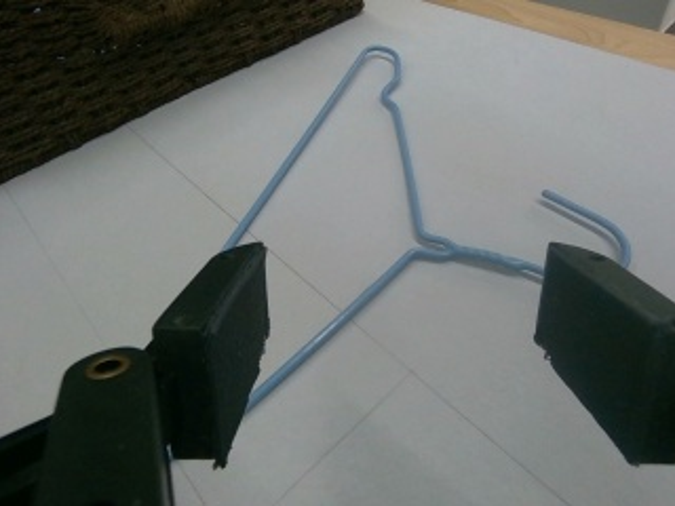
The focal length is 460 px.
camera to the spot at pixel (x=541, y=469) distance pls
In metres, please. ~0.161 m.
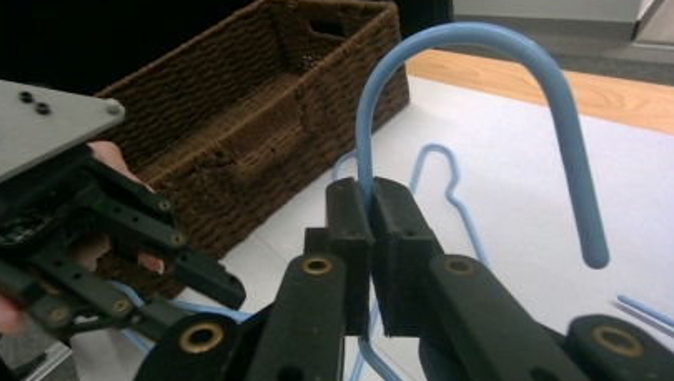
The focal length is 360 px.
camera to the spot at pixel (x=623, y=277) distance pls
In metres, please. ~0.247 m.
